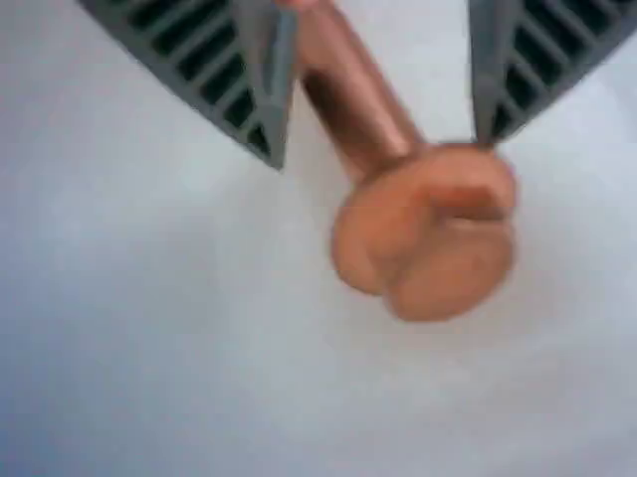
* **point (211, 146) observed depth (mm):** 132
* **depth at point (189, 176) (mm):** 135
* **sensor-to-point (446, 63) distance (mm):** 127
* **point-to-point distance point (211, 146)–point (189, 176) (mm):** 12
